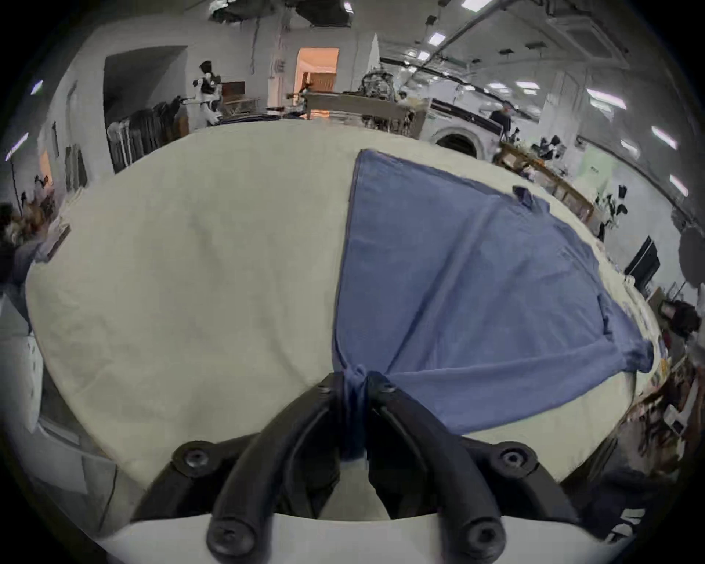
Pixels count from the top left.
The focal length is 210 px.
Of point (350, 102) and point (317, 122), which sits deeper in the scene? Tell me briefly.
Point (350, 102) lies farther out.
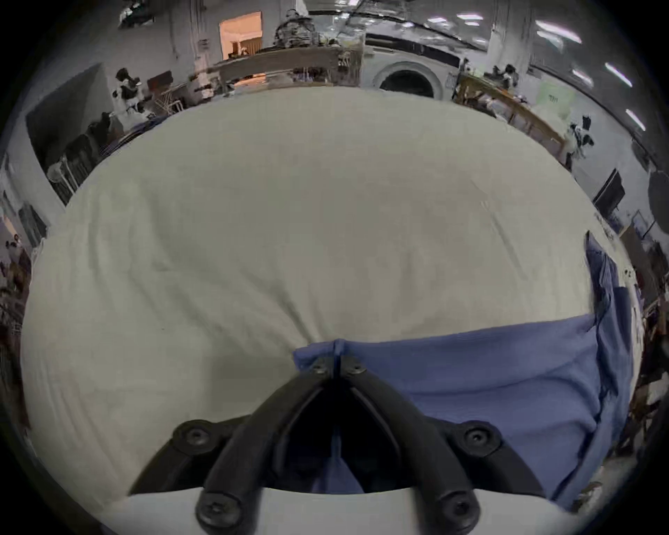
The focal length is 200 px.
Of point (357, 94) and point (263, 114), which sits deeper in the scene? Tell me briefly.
Point (357, 94) lies farther out.
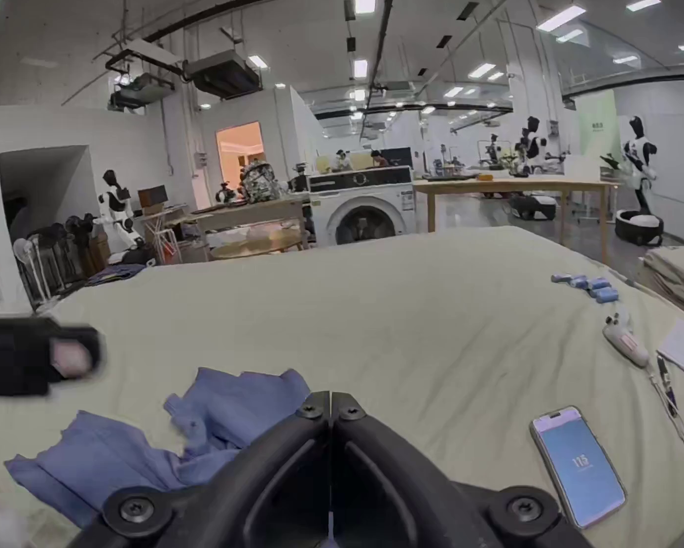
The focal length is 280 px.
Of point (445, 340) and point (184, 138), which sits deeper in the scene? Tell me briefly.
Point (184, 138) lies farther out.
